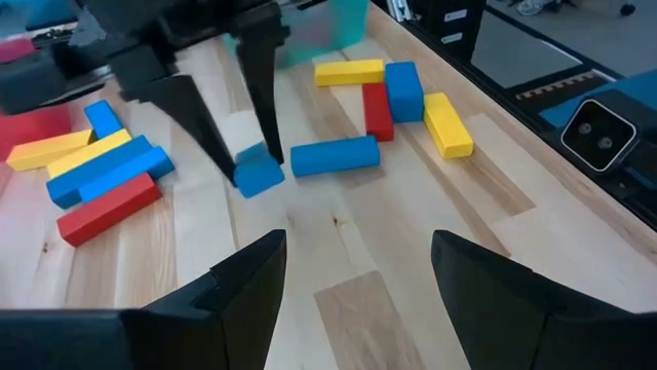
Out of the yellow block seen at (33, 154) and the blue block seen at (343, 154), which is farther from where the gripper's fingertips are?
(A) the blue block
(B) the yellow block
(B)
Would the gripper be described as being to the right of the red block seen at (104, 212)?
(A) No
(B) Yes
(B)
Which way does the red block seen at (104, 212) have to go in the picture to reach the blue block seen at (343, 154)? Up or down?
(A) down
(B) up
(B)
